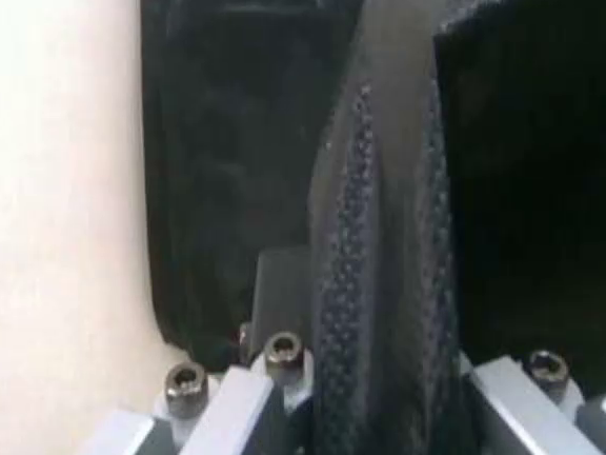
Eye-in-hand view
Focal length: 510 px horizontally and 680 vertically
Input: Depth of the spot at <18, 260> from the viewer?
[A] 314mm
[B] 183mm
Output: A
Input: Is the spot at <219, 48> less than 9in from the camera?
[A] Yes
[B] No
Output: B
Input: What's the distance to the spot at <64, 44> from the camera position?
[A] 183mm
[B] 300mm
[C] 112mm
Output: B
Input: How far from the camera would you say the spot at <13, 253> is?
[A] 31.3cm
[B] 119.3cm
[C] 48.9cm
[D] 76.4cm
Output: A
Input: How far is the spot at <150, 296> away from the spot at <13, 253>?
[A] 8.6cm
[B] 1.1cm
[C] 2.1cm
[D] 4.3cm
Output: A
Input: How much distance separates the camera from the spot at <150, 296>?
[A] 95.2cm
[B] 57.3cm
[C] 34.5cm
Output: C
